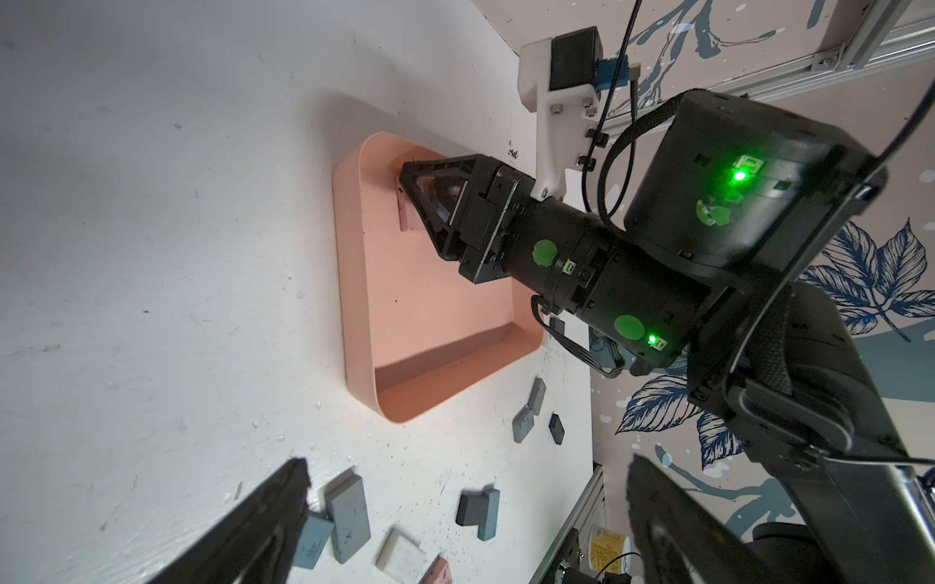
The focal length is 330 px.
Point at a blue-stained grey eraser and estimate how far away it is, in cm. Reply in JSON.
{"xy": [345, 501], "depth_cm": 22.4}
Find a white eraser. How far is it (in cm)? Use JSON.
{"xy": [401, 560], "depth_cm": 26.1}
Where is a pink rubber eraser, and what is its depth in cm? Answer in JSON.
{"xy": [439, 564], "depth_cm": 30.4}
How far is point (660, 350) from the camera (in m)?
0.167
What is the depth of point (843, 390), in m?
0.141
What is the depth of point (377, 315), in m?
0.260
